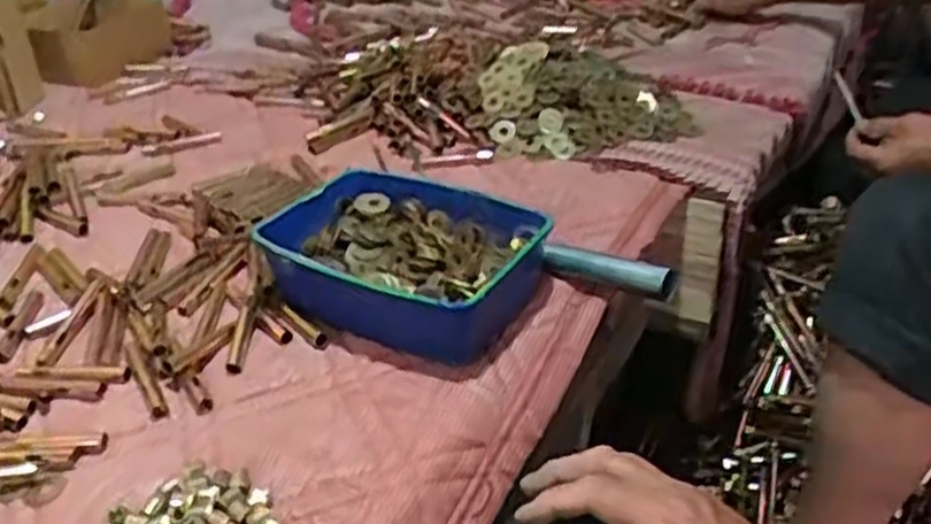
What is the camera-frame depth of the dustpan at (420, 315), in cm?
64.2
